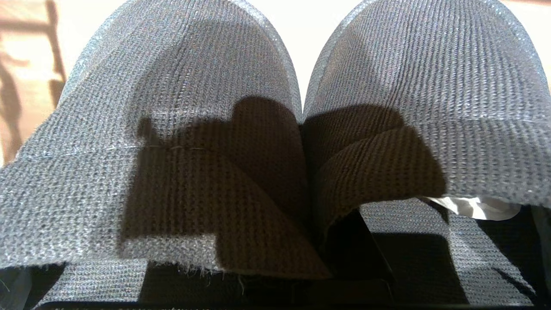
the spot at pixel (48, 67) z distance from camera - 0.444 metres.
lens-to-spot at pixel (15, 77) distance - 0.449 metres.
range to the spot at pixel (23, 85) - 0.452 metres.
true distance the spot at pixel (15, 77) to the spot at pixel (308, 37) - 0.479 metres.
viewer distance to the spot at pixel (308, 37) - 0.422 metres.
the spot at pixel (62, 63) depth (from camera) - 0.441 metres.
